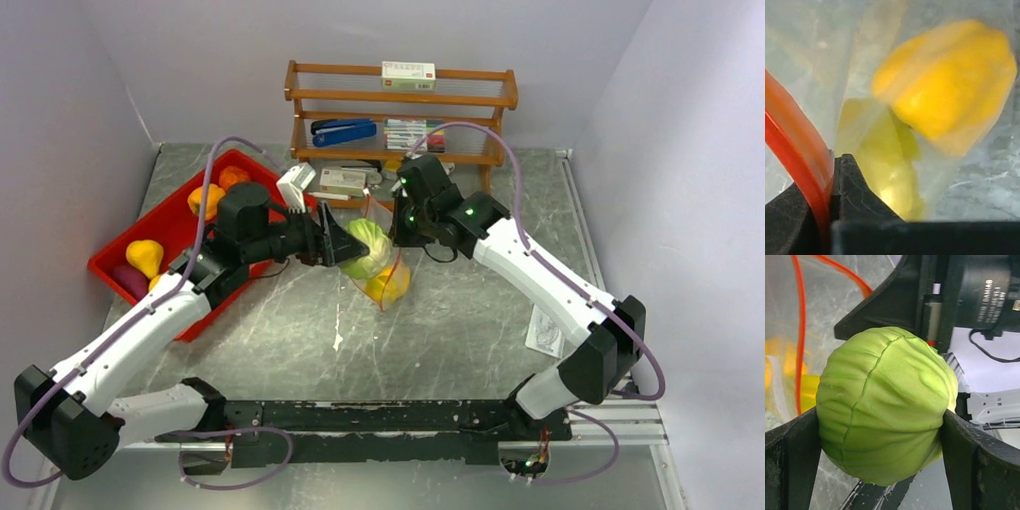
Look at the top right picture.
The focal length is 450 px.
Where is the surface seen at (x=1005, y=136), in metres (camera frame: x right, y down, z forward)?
(0.083, 0.007, 0.346)

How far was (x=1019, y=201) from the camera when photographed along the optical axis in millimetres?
354

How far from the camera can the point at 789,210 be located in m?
0.095

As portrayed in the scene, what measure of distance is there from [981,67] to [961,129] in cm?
4.2

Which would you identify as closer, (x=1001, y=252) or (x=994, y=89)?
(x=1001, y=252)

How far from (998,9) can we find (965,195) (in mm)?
144

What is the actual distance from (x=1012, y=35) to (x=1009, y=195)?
121 mm

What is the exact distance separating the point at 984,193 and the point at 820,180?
266 millimetres

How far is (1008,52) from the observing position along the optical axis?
0.312 meters

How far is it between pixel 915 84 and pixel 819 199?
19.1 cm

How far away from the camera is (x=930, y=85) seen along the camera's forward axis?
282 millimetres

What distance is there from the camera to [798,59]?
37.3 cm

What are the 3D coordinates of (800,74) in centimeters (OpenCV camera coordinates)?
(-7.9, -4.5, 37.6)

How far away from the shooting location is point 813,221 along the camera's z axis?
0.094 m

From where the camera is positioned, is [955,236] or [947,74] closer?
[955,236]

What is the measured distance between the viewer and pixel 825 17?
1.175 ft

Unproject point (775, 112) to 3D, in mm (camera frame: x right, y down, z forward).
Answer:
(-27, -3, 102)

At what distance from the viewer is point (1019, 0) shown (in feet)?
1.057

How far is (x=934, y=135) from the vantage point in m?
0.291

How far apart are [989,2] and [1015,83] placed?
0.201ft

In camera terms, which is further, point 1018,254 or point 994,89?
point 994,89
